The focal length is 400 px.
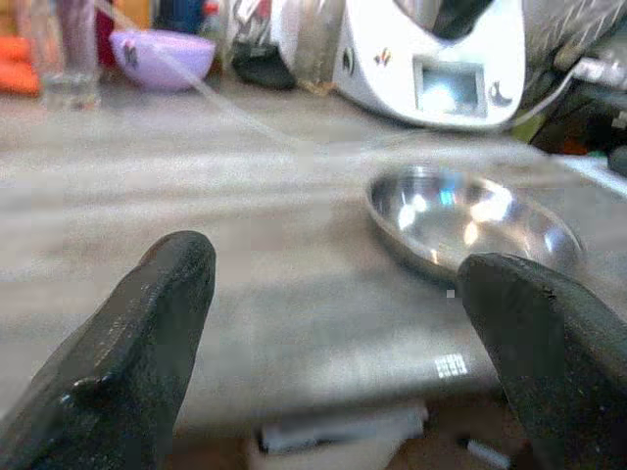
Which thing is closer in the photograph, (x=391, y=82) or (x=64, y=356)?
(x=64, y=356)

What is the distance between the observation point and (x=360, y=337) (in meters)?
0.215

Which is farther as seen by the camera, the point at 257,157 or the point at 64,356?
the point at 257,157

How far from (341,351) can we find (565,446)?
14.2cm

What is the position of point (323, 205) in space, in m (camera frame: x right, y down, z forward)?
(0.004, -0.025, 0.335)

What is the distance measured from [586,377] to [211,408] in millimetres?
147

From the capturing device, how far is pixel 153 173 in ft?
1.114

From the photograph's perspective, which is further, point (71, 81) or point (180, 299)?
point (71, 81)

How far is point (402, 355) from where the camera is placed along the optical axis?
0.209 meters

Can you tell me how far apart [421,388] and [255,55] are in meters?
0.606

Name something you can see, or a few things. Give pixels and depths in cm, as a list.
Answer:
- steel bowl [470, 225]: 32.2 cm

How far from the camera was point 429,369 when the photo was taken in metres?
0.206

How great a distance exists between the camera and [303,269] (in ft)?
0.841

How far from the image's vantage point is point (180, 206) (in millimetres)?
301

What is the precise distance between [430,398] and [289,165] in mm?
262

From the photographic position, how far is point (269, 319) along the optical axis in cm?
21.5

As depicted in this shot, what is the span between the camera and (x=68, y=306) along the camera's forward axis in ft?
0.656

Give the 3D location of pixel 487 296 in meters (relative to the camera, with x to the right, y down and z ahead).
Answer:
(0.040, 0.014, 0.094)
